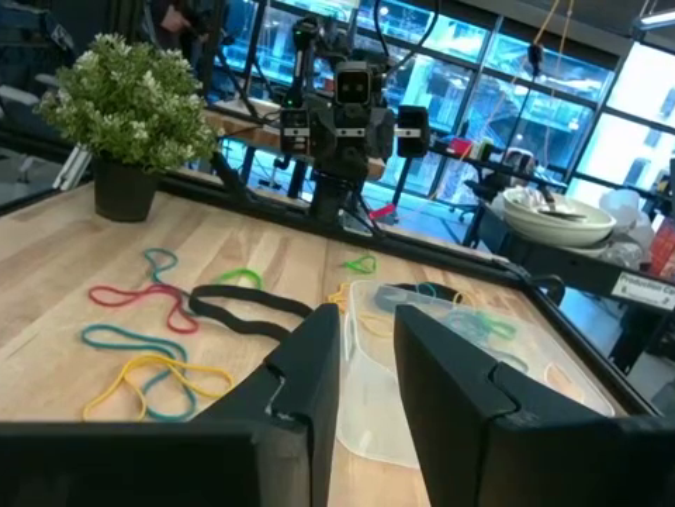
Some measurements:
Measured in 3D, the distance from the spot at pixel <17, 149> to the spot at pixel <258, 402> is 87.4 centimeters.
Along the camera's viewing axis, the spot at pixel <258, 402> is 6.2 centimeters out.
From where the picture was taken, the spot at pixel <558, 47> is about 382.9 centimeters away.
The spot at pixel <550, 237> lies at roughly 124.6 centimeters from the camera.
